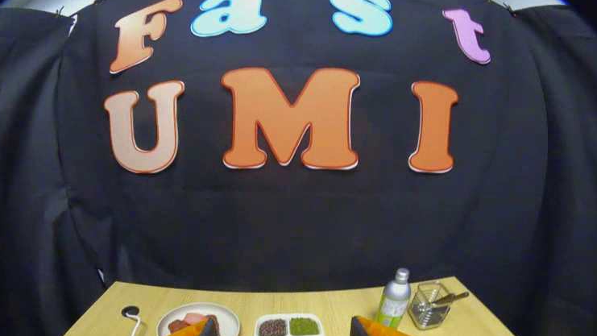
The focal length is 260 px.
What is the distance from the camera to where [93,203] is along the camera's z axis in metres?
0.750

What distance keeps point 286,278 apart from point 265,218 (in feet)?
0.780

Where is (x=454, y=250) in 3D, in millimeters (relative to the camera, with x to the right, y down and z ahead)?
(541, 294, 747)

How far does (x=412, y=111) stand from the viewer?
70.4 cm

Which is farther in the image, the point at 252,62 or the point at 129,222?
the point at 129,222

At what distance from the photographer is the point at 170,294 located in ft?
1.968

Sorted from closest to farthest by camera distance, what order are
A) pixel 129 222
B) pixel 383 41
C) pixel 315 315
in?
pixel 315 315 < pixel 383 41 < pixel 129 222

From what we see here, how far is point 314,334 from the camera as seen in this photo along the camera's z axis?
0.466 meters

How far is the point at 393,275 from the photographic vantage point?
0.751m

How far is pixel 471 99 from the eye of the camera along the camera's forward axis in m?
0.699

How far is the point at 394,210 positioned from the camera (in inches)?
28.89

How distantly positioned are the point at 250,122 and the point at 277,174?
179mm

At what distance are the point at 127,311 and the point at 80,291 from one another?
45.9 centimetres

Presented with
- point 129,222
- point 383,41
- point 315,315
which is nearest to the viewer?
point 315,315

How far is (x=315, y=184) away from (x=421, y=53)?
583 millimetres

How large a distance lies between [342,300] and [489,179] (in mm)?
655

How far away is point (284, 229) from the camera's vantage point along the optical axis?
741mm

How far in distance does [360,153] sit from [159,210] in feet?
2.091

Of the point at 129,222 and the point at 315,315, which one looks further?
the point at 129,222

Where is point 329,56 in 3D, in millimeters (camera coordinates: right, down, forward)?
(88, -369, 688)

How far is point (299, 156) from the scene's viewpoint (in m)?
0.717

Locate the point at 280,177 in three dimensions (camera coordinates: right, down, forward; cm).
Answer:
(-4.8, 3.0, 72.6)
